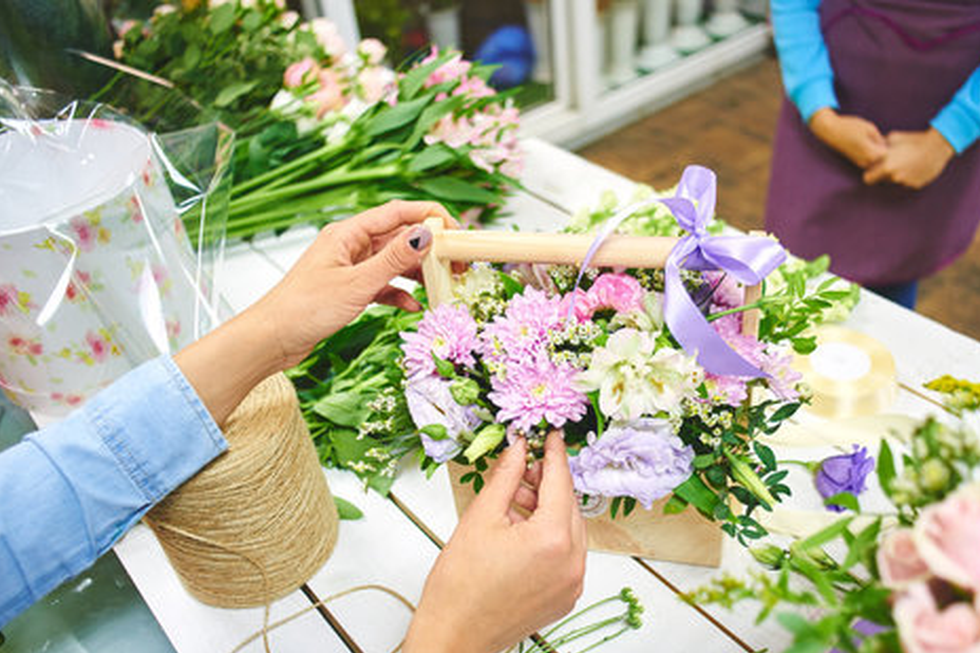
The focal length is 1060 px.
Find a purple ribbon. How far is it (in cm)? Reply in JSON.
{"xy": [704, 260], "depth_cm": 68.8}
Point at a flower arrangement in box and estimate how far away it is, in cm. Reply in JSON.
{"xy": [626, 370], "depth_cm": 67.2}
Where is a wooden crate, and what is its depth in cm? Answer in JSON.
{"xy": [573, 250], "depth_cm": 70.2}
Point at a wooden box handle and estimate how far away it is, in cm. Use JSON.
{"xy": [545, 256], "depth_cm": 71.0}
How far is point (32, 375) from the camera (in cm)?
88.0
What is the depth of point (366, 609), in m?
0.802
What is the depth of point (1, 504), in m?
0.683
